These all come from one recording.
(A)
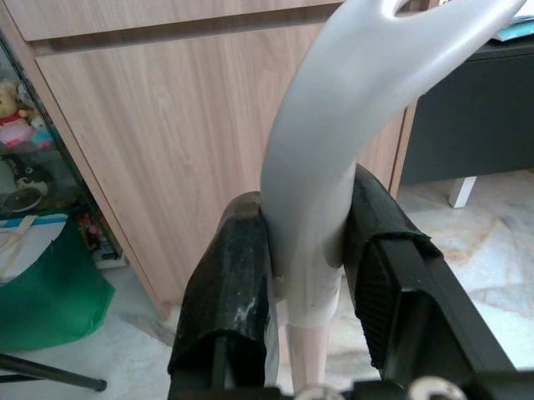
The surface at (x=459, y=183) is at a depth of 106 centimeters.
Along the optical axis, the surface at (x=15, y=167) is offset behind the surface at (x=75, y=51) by 57 centimeters.
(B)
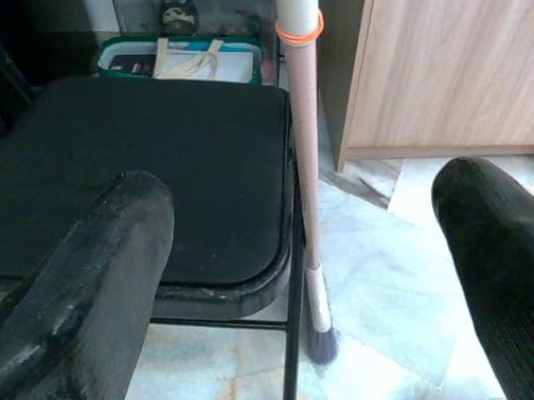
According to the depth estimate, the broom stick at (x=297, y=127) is 32 centimeters from the camera.
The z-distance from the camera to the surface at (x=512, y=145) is 102 centimeters.
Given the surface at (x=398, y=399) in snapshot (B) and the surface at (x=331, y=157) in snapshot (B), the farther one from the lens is the surface at (x=331, y=157) in snapshot (B).
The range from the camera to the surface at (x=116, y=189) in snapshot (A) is 60 centimeters.
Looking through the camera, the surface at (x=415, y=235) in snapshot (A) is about 7 centimeters away.
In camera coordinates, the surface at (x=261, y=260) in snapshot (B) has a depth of 43 centimeters.
